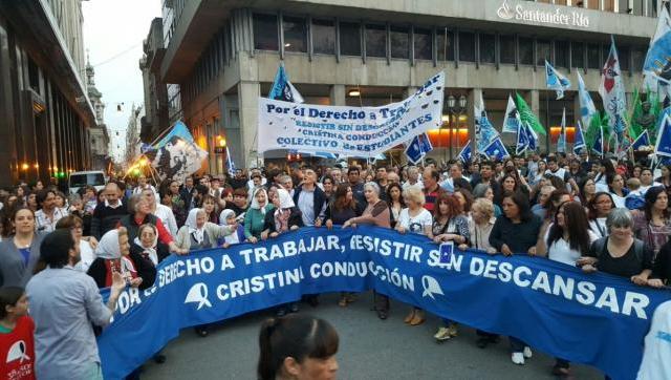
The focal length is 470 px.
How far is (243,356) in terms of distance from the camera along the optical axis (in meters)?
5.31

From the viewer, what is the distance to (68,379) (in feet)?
9.87

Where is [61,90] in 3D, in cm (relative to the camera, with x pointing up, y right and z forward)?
(790, -2185, 3778)

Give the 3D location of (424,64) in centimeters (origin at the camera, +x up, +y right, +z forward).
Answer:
(719, 509, 2722)

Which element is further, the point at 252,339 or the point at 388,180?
the point at 388,180

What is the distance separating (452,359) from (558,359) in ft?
3.40

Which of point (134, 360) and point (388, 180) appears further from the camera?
point (388, 180)

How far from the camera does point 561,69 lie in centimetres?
3159

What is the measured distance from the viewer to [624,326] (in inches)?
155

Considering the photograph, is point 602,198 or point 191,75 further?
point 191,75

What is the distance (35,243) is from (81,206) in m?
4.87

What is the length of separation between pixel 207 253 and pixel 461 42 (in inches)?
1038

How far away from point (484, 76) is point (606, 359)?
27.3m

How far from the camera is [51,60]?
29109 millimetres

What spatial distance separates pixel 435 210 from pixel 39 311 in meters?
4.32

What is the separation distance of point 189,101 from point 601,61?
31.2 metres

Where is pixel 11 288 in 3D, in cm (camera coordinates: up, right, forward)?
(-61, -203, 296)

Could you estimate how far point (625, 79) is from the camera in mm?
34750

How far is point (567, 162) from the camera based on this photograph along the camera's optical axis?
14273mm

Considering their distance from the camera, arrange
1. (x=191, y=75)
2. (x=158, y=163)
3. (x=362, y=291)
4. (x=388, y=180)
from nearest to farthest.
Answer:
(x=362, y=291) < (x=388, y=180) < (x=158, y=163) < (x=191, y=75)

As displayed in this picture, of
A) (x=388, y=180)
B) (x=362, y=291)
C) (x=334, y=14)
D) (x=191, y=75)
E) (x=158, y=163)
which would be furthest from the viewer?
(x=191, y=75)

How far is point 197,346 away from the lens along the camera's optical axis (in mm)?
5656

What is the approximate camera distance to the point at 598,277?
4.13 m
